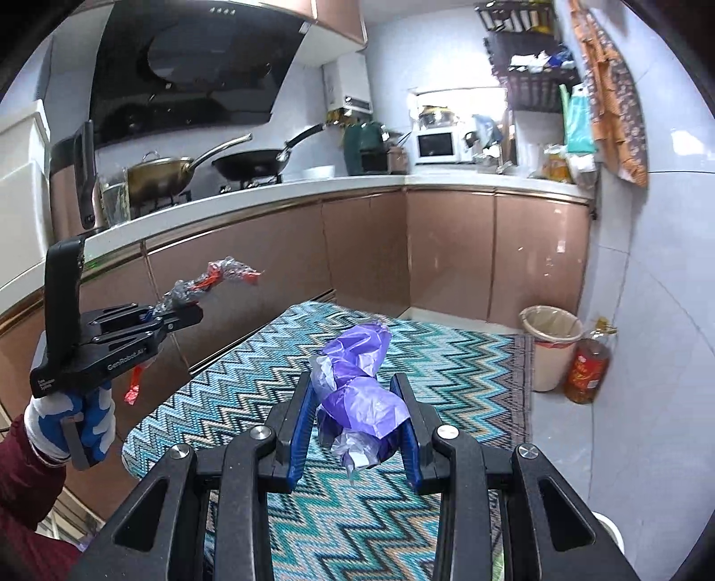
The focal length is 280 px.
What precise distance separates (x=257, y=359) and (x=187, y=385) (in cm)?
16.2

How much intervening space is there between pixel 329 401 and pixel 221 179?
4.181 ft

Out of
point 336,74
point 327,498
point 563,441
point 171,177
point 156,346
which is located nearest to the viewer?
point 156,346

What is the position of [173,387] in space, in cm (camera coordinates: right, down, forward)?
(-44.5, 18.9, 55.7)

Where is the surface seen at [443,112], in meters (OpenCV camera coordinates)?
(0.614, -1.347, 1.433)

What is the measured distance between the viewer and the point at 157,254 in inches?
18.88

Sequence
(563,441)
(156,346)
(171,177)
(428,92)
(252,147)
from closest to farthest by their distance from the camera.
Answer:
1. (156,346)
2. (171,177)
3. (563,441)
4. (252,147)
5. (428,92)

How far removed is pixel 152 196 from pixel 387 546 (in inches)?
38.02

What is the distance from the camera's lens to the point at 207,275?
0.703ft

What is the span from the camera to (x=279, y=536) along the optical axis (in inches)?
8.61

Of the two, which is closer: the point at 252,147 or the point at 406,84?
the point at 252,147

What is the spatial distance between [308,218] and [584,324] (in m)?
1.134

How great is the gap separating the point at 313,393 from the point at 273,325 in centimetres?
59.1

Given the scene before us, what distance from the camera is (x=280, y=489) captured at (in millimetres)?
66

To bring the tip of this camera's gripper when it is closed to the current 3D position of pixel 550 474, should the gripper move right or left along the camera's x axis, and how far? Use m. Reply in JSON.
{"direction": "right", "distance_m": 0.055}

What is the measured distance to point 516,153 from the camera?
1.256m

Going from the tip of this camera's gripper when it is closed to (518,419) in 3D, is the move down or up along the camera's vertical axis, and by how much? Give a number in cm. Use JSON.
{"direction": "down", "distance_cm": 11.9}

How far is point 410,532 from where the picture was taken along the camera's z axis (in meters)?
0.215

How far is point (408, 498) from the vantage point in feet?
0.836

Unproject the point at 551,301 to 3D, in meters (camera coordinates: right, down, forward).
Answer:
(0.917, -0.042, 1.033)

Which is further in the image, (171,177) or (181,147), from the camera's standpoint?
(181,147)

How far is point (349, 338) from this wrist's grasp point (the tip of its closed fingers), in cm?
2.3

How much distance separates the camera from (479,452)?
66 millimetres

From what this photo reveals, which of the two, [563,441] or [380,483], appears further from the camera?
[563,441]

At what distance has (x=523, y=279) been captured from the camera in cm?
108.9

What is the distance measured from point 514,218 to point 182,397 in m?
1.310

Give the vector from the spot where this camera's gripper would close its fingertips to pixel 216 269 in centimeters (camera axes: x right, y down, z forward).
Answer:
(-11.8, -7.2, 8.4)
